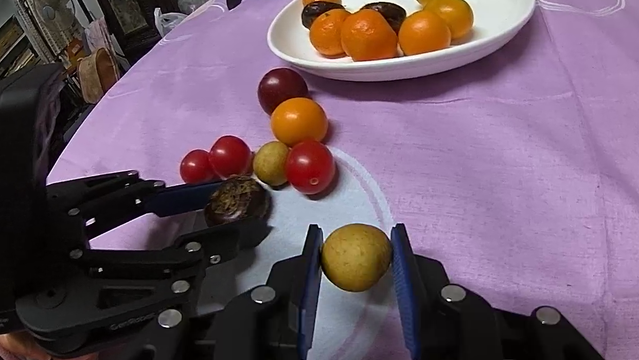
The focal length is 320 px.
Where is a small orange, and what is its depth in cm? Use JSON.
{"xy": [367, 37], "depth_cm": 20.9}
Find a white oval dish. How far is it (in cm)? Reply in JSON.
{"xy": [501, 0], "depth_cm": 26.4}
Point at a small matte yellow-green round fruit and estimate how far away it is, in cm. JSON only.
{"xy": [356, 255], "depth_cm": 10.3}
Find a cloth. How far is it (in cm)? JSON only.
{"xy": [593, 169], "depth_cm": 13.8}
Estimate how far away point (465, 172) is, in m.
0.165
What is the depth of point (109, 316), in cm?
7.5
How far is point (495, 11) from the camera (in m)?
0.261
